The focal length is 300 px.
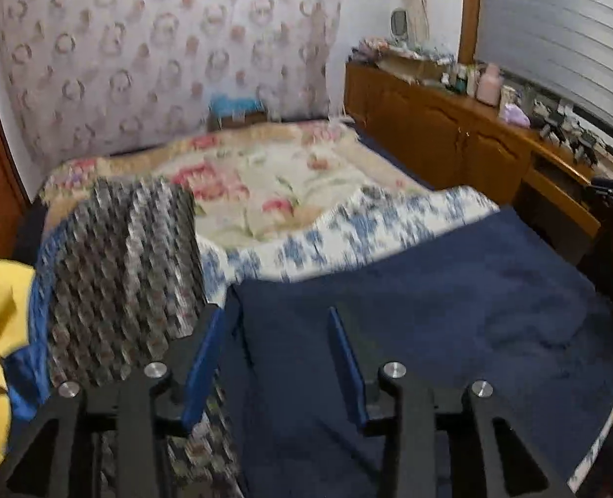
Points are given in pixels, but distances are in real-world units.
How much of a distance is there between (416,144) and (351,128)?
489mm

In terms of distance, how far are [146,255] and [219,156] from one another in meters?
1.008

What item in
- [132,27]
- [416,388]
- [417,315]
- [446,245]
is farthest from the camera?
[132,27]

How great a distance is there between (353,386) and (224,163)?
44.53 inches

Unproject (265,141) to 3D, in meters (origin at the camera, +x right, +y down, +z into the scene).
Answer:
(-0.173, -0.473, 1.256)

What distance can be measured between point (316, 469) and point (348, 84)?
7.781 ft

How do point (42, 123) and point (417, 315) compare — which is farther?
point (42, 123)

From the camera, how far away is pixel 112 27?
1118 mm

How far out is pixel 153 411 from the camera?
6.0 centimetres

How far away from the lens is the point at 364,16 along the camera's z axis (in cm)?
174.6

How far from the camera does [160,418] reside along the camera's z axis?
0.061 meters

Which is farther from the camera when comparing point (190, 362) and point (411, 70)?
point (411, 70)

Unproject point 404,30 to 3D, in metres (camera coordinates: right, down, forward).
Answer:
(0.781, -1.616, 1.741)

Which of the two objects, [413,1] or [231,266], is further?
[413,1]

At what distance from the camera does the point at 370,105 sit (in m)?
1.925

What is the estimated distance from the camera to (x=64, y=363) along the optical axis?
0.161 meters

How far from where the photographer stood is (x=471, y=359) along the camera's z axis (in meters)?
0.246

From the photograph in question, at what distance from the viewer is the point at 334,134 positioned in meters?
1.368

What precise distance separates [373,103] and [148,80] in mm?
1503

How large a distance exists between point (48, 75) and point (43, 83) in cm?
6.2

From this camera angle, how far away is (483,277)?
340 mm

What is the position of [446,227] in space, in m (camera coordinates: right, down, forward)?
(0.212, -0.030, 0.421)

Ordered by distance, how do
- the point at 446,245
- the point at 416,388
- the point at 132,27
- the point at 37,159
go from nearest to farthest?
the point at 416,388 < the point at 446,245 < the point at 132,27 < the point at 37,159
